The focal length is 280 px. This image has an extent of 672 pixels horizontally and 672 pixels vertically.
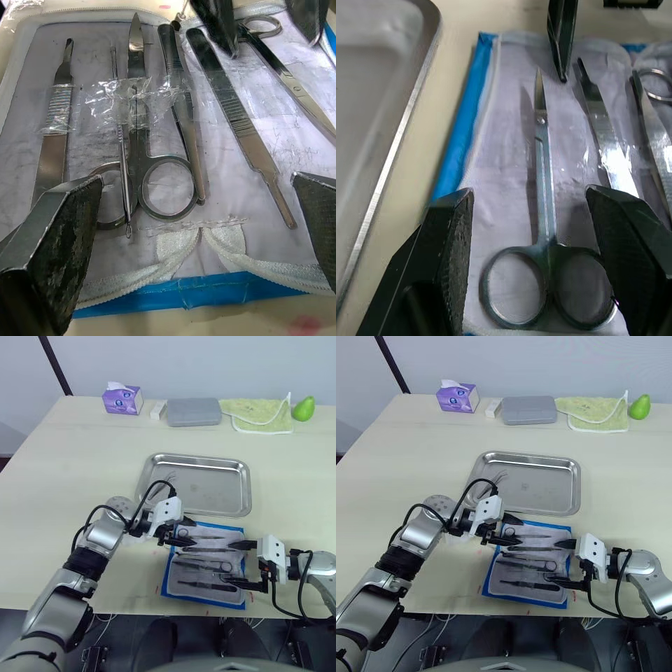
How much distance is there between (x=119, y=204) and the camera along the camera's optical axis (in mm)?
98

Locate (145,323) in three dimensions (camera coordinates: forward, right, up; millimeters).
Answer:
(76, -6, -43)

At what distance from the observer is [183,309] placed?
7.8 centimetres

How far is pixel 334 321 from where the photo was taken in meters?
0.072

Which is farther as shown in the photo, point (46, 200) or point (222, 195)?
point (222, 195)

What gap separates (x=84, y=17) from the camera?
6.77 inches

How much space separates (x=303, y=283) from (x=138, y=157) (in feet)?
0.222

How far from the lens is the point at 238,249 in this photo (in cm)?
8.4

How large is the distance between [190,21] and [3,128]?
118 millimetres

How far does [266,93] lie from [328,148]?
0.125 feet

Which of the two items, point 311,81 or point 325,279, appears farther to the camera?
point 311,81

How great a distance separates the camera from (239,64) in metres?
0.137

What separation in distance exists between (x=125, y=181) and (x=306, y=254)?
0.063 meters

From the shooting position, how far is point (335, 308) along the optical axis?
0.245 feet

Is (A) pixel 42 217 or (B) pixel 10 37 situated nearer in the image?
(A) pixel 42 217

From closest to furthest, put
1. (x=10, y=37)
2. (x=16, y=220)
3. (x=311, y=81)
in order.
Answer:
1. (x=16, y=220)
2. (x=311, y=81)
3. (x=10, y=37)

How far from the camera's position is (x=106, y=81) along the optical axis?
134 millimetres

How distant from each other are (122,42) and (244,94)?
0.250ft

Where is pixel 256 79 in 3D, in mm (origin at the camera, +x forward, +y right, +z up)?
(130, 42, 42)

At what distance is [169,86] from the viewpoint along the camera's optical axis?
0.421ft

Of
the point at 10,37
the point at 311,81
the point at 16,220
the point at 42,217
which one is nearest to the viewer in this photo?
the point at 42,217

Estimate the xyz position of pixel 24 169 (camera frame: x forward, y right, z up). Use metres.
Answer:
(0.106, -0.056, -0.001)

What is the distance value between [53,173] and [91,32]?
0.333 ft
